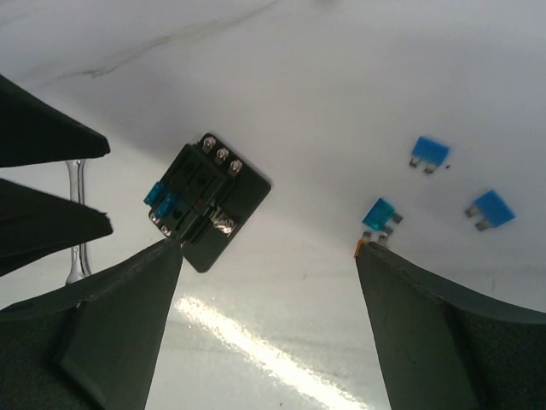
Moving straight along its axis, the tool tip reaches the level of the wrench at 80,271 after 6.4cm.
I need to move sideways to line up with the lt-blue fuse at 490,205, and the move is 12.7cm right.
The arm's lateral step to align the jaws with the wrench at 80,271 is 16.8cm left.
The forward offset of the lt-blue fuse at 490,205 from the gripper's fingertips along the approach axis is 3.9cm.
